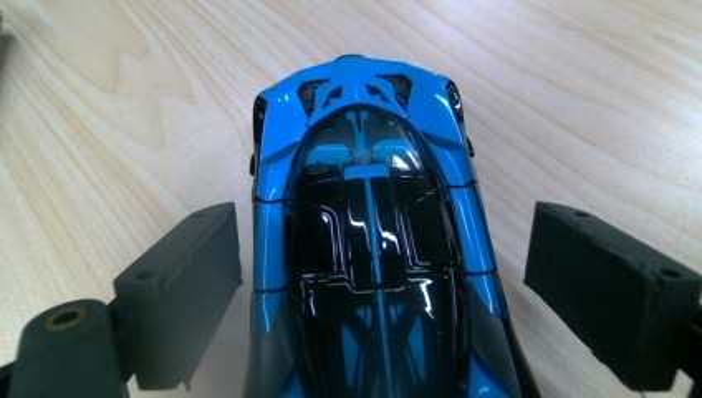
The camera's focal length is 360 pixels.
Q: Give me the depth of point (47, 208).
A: The z-distance from the camera to point (47, 208) is 13.1 cm.
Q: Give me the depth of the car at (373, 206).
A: The z-distance from the camera to the car at (373, 206) is 7.6 cm.
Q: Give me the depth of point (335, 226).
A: The z-distance from the camera to point (335, 226) is 7.5 cm.
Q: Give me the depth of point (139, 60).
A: The z-distance from the camera to point (139, 60) is 16.2 cm.
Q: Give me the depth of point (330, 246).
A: The z-distance from the camera to point (330, 246) is 7.5 cm.
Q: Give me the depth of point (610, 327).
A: The z-distance from the camera to point (610, 327) is 6.7 cm.
